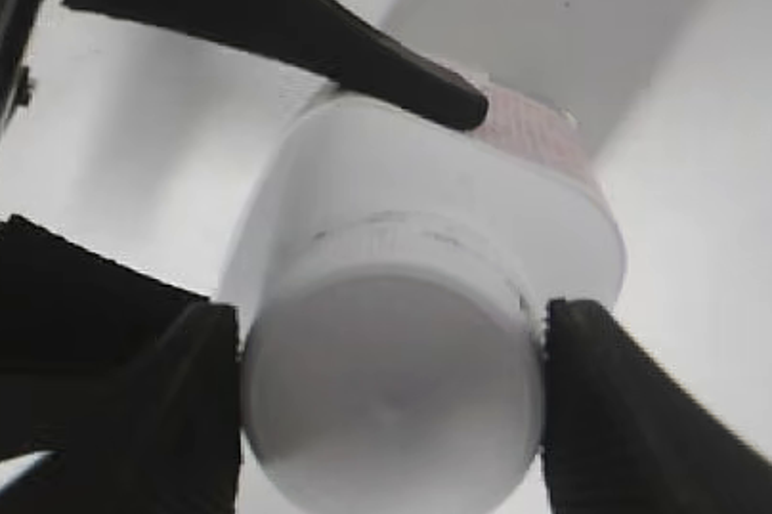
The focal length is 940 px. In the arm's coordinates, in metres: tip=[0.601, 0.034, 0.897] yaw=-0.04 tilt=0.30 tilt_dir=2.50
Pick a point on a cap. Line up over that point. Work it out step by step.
Cap: at (388, 400)
Where the gripper would land: (396, 372)
Error right in the image ≈ 0.000 m
Error up in the image ≈ -0.002 m
Image right, in the arm's axes = (cos(yaw), sin(yaw)) = (cos(-0.04), sin(-0.04)) = (0.999, -0.040)
Image up, in the arm's axes = (-sin(yaw), cos(yaw)) = (0.040, 0.999)
Move = error right × image right + error up × image up = 0.000 × (0.999, -0.040) + (-0.002) × (0.040, 0.999) = (0.000, -0.002) m
New position = tip + move = (0.601, 0.034) + (0.000, -0.002) = (0.601, 0.032) m
Distance to move = √(0.000² + (-0.002)²) = 0.002 m
Lined up to begin with (within 0.02 m)? 0.002 < 0.02, so yes
